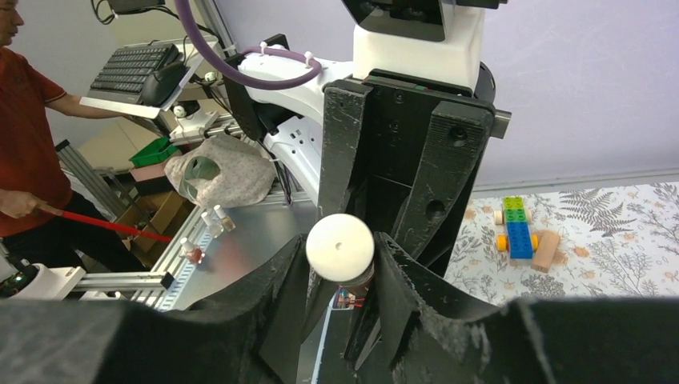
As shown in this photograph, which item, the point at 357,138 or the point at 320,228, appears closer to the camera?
the point at 320,228

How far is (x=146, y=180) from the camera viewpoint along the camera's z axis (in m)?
2.225

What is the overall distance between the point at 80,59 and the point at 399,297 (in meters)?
2.457

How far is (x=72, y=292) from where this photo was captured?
0.806m

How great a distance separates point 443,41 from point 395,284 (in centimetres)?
10.9

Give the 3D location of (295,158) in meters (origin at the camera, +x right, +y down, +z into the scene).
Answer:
(-0.066, -0.052, 0.486)

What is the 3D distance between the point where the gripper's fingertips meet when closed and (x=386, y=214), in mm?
47

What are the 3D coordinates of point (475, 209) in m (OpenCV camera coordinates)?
(0.264, 0.027, 0.689)

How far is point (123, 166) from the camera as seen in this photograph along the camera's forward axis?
227.8 centimetres

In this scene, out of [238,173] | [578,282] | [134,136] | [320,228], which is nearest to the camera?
[320,228]

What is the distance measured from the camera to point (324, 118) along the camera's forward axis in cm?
16.3

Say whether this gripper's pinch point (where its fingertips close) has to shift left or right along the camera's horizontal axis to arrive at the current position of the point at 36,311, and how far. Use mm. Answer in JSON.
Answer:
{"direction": "left", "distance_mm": 29}

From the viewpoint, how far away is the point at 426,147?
145mm

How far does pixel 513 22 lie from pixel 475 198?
1.099 feet

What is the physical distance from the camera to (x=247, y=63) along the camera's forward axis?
0.408 m

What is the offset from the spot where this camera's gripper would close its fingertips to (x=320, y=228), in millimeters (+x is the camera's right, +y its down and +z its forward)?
(-7, -7, -30)

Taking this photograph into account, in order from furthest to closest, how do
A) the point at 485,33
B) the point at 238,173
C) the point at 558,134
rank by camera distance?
the point at 238,173 → the point at 558,134 → the point at 485,33

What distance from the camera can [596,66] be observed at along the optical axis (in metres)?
0.595

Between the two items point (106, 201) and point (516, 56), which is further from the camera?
point (106, 201)

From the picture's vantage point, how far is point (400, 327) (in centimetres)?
7.0

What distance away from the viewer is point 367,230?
0.118 meters

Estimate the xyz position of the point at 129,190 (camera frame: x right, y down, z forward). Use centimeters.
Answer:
(-142.5, -3.9, 229.4)

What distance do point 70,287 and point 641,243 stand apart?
1125 millimetres

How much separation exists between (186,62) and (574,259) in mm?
769

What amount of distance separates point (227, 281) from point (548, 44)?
2.433 ft

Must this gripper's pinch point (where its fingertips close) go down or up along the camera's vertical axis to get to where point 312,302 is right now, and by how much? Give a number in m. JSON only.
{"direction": "down", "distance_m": 0.033}

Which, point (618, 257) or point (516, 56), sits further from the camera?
point (516, 56)
